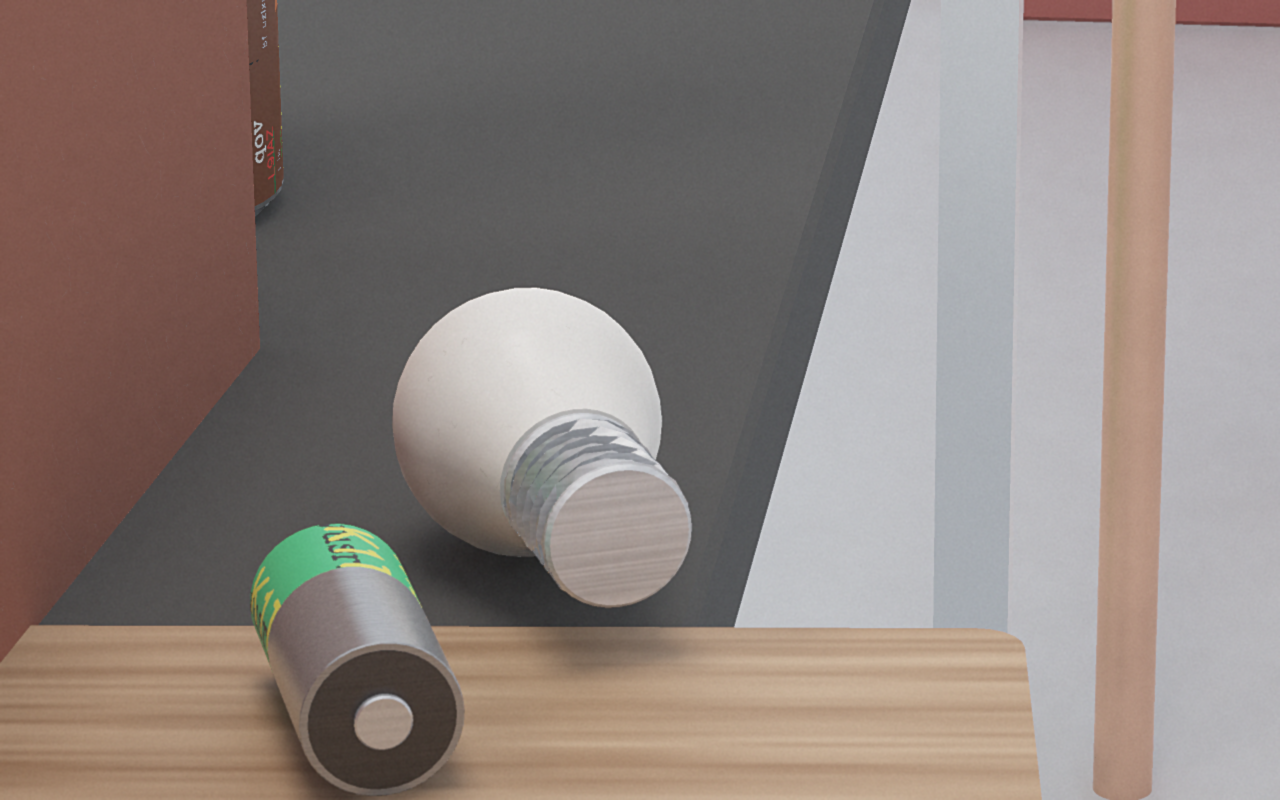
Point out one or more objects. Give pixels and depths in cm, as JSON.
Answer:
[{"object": "bulb", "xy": [543, 443], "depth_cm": 81.7}]

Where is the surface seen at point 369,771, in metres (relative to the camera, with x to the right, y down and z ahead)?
(-0.042, 0.057, 0.765)

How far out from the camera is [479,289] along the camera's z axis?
0.99m

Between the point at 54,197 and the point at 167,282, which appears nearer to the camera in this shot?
the point at 54,197

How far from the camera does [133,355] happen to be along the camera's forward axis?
34.59 inches

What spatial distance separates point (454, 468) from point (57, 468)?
0.07 meters

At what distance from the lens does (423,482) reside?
842 mm

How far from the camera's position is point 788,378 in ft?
3.23

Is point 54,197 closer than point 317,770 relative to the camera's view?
No

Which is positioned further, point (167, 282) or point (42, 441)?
point (167, 282)

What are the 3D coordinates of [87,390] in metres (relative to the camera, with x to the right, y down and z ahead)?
(-0.095, -0.002, 0.854)

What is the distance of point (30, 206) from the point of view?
817 millimetres

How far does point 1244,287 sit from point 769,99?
1918mm

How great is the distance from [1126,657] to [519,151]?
1.26 m

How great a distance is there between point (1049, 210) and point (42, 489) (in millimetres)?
2337

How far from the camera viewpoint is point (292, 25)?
1167 mm

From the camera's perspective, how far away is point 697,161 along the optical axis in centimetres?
106.8

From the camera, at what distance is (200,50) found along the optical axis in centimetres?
90.8
